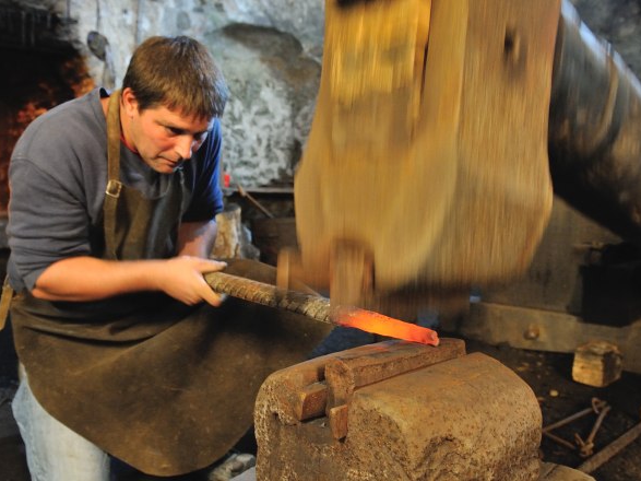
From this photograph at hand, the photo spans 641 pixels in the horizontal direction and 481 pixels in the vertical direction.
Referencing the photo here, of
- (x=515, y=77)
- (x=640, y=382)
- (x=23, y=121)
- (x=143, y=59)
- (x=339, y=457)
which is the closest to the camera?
(x=515, y=77)

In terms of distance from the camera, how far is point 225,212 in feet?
16.6

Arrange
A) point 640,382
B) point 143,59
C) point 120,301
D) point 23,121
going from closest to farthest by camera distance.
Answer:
point 143,59
point 120,301
point 640,382
point 23,121

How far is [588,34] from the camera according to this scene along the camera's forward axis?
43.6 inches

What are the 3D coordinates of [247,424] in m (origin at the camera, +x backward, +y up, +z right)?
(-2.01, -0.67, -0.27)

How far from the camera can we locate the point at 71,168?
178cm

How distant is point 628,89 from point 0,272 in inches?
229

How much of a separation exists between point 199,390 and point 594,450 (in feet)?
5.48

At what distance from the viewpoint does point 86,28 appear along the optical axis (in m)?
5.58

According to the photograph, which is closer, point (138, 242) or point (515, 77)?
point (515, 77)

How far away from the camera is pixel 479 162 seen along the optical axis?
89cm

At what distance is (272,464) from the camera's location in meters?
1.27

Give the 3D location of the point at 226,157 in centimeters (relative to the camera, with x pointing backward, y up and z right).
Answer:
(-837, 125, -143)

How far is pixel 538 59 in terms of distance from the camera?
94 cm

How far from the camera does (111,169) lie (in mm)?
1853

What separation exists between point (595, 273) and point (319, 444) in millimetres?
2615

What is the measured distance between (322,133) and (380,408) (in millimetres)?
543

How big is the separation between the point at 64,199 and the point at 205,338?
709mm

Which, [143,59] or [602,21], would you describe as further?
[602,21]

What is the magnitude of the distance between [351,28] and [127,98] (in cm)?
110

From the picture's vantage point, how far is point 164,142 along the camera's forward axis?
181 centimetres

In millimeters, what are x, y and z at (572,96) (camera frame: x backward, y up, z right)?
(-1070, 278, 489)

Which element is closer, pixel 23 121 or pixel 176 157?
pixel 176 157
